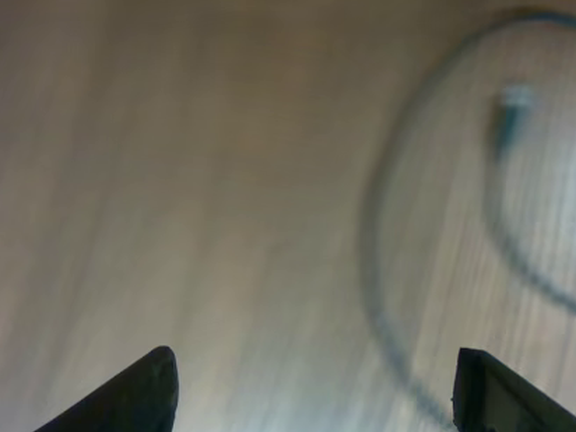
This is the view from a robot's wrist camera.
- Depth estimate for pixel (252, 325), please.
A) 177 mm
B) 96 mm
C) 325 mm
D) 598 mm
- C
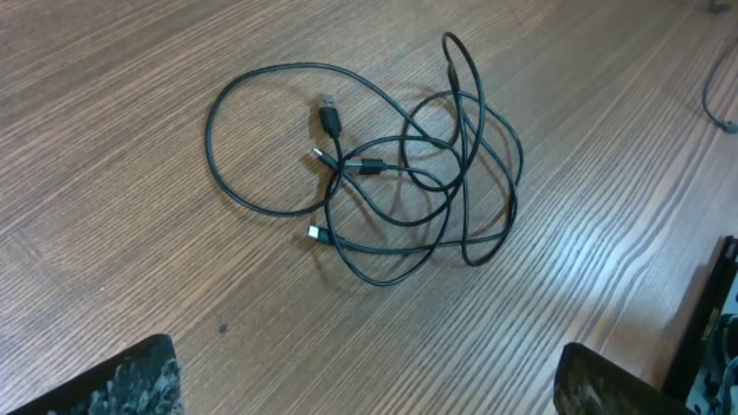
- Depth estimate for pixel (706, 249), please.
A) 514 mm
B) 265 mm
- A
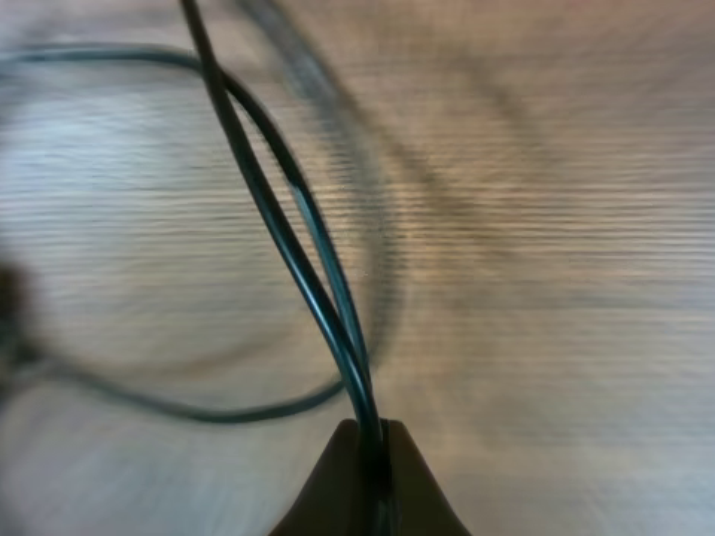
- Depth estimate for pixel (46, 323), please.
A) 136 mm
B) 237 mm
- A
